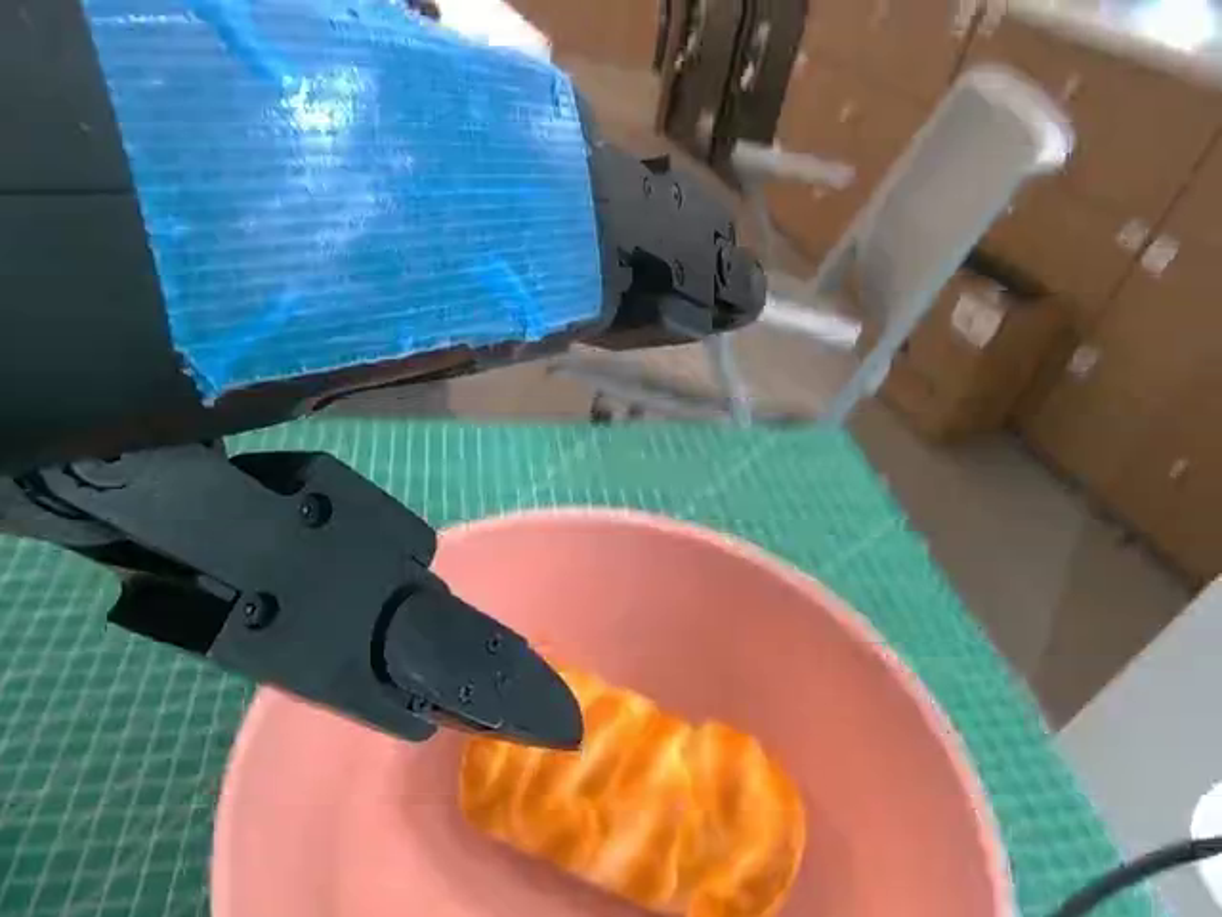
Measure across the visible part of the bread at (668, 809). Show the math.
Physical size ≈ 10.8 cm
Opposite edges: (475, 737), (800, 859)
Size in pixels = √((800 − 475)² + (859 − 737)²) = 347 px
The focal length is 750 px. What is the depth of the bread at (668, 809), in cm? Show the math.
Depth = focal length × physical size / size in pixels = 750 × 10.8 / 347 = 23.3 cm
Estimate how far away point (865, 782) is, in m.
0.237
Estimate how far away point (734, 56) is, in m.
2.825
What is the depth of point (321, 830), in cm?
21.1
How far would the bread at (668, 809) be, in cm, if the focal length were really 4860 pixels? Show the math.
Depth = focal length × physical size / size in pixels = 4860 × 10.8 / 347 = 151.3 cm
